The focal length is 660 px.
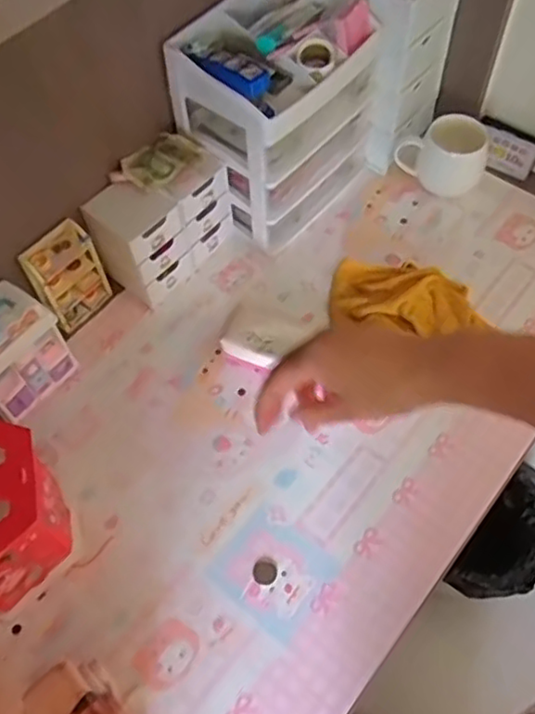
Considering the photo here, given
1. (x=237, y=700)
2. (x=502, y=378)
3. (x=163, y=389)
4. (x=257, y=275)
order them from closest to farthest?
(x=502, y=378) → (x=237, y=700) → (x=163, y=389) → (x=257, y=275)

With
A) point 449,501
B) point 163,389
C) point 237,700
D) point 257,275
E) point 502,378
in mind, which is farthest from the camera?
point 257,275

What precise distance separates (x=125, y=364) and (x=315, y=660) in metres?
0.381

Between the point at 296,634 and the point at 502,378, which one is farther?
the point at 296,634

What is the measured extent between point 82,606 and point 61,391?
0.820 feet

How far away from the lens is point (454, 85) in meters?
0.923

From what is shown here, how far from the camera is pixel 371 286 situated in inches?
32.00

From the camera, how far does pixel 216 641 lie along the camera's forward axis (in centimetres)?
62.9

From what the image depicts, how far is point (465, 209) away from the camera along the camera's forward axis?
3.006 feet

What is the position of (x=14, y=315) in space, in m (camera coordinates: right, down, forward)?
(-0.260, -0.043, 0.671)

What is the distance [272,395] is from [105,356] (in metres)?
0.347

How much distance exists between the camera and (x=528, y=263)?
0.855 m

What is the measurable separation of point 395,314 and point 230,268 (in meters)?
0.225

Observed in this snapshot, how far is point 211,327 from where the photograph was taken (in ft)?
2.633

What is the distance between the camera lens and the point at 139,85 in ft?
2.379

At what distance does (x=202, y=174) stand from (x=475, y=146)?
368 mm

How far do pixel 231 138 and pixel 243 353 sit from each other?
0.261 meters

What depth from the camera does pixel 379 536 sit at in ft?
2.212

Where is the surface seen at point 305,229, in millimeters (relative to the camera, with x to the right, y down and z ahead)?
(51, -171, 881)

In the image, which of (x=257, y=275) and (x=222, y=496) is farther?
(x=257, y=275)

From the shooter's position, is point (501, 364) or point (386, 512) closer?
point (501, 364)

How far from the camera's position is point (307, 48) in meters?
0.746

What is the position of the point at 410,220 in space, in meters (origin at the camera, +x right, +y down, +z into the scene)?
(0.194, -0.186, 0.896)
